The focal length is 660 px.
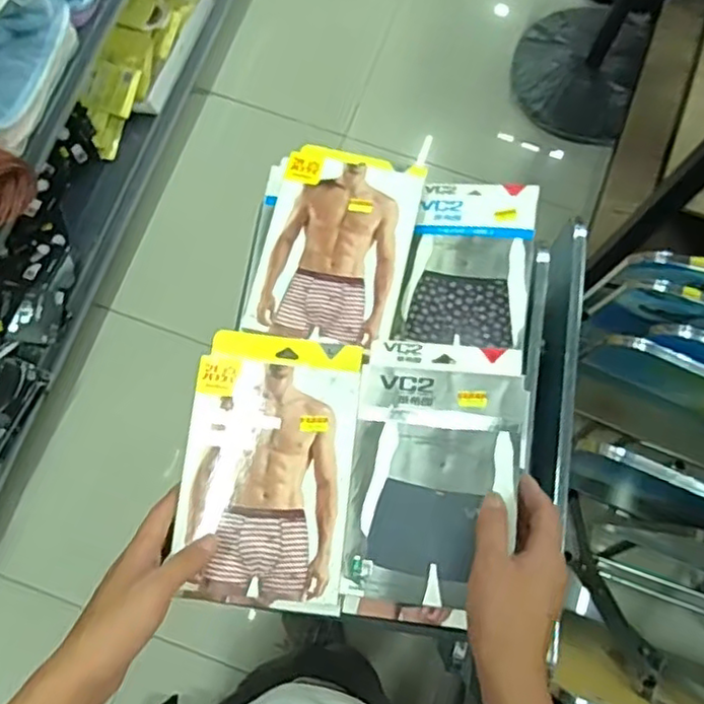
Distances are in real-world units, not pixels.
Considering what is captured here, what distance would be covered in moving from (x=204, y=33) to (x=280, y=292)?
125.9cm

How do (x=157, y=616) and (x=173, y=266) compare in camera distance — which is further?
(x=173, y=266)

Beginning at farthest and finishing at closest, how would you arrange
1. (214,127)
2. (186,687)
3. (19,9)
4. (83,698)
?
1. (214,127)
2. (186,687)
3. (19,9)
4. (83,698)

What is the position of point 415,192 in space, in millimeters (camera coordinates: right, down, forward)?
(60, -150, 622)

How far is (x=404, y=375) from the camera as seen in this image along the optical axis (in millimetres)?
541

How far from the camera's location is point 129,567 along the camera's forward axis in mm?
455

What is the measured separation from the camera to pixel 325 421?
0.53m

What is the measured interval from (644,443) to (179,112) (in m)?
1.29

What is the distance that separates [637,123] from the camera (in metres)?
1.50

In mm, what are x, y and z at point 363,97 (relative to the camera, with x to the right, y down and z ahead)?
(33, -722, 1878)

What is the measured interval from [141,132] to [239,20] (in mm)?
513

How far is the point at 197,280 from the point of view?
7.306ft

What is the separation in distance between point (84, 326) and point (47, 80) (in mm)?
534

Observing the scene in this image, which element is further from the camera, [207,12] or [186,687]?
[207,12]

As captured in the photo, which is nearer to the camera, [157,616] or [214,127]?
[157,616]

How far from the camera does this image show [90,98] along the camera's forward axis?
58.84 inches

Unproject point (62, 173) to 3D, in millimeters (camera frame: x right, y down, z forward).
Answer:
(-639, -393, 1460)

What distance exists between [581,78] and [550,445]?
1.17 meters

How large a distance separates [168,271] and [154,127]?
729mm

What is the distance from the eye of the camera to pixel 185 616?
136.2cm

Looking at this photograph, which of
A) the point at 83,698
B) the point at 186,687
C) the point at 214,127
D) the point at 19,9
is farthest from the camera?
the point at 214,127

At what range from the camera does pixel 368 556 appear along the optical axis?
0.51m

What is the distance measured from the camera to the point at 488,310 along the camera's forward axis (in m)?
0.64
